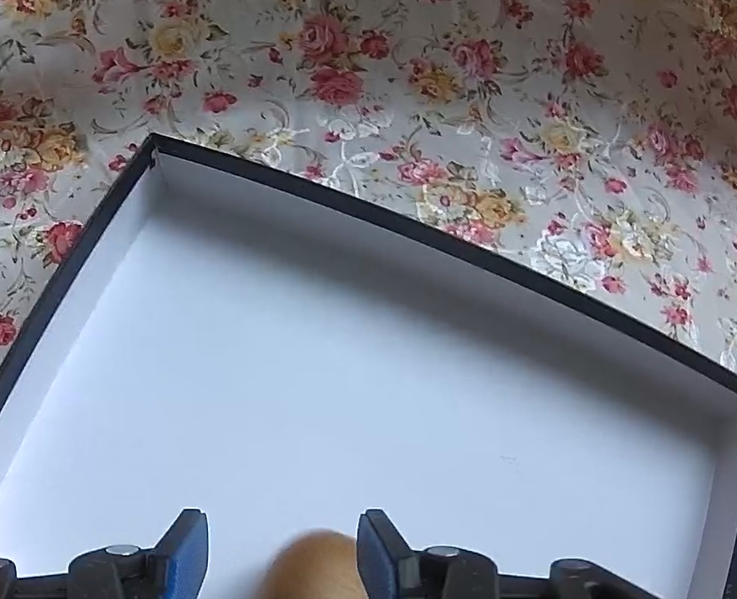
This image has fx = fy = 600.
Tell me the distance from the viewpoint to the box at 440,248. Report lengths in metres. Roughly 0.248 meters
Could you tell me how far apart the box at 440,248 and the tablecloth at 280,24 really are in metres? Roughly 0.157 meters
camera to pixel 243,424 longer than camera to the tablecloth at 280,24? True or false? False
